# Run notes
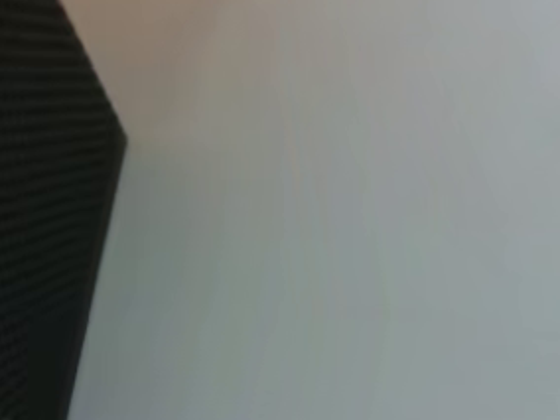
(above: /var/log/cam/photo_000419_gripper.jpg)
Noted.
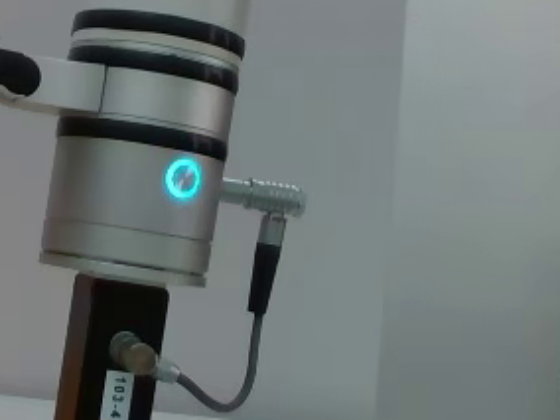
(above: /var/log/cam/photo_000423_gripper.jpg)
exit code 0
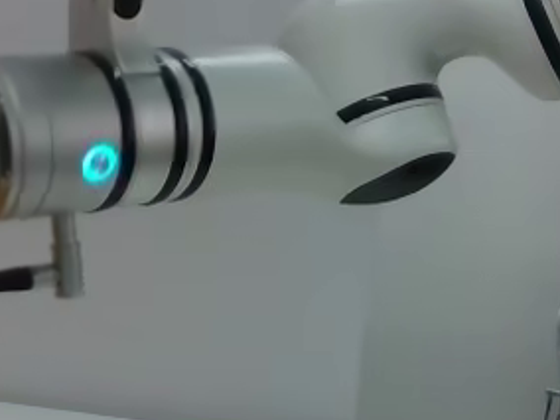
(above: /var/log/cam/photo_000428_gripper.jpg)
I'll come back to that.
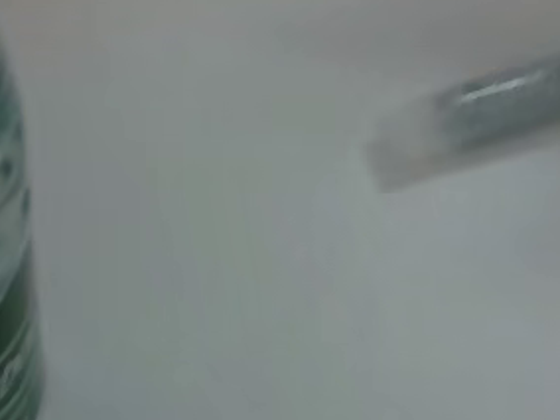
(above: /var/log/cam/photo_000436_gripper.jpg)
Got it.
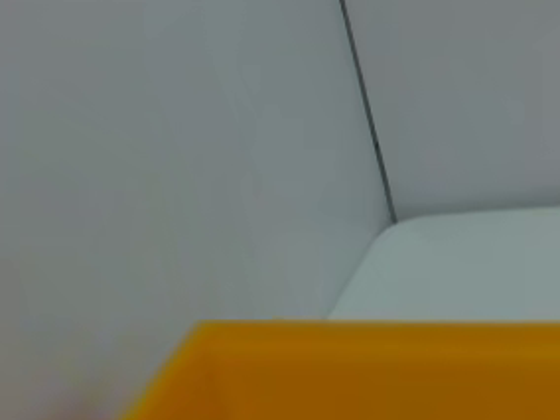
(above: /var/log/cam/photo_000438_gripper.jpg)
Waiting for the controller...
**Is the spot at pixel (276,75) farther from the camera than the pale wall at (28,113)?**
yes

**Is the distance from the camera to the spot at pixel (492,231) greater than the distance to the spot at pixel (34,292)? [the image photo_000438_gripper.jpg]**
yes

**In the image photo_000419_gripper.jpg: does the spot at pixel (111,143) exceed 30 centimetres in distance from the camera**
no

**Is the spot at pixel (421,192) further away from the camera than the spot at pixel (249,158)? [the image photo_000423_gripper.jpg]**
yes

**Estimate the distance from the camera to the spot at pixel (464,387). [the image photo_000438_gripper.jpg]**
About 38.8 centimetres.

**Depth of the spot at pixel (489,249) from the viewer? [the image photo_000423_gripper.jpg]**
Looks like 246.0 centimetres.

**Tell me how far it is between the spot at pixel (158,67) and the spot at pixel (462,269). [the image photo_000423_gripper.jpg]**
They're about 215.8 centimetres apart.

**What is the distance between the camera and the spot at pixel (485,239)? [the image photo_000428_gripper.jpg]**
Roughly 245.7 centimetres.

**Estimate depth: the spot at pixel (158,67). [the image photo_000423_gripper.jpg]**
Roughly 35.7 centimetres.

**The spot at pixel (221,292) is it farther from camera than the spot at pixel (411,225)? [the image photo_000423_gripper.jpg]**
no

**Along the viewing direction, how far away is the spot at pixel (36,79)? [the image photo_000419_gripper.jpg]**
Somewhere near 19.8 centimetres.

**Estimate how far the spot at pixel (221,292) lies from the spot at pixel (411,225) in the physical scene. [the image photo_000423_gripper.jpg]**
Approximately 170.0 centimetres.

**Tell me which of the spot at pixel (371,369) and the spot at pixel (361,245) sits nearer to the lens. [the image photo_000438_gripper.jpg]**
The spot at pixel (371,369) is nearer the lens.

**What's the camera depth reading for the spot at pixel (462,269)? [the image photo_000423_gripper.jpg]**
247.1 centimetres.

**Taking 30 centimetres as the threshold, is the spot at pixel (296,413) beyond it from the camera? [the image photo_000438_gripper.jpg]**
yes

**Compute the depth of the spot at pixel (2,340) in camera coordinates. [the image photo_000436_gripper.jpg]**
Around 18.4 centimetres.

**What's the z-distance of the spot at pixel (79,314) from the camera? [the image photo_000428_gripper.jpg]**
About 81.8 centimetres.

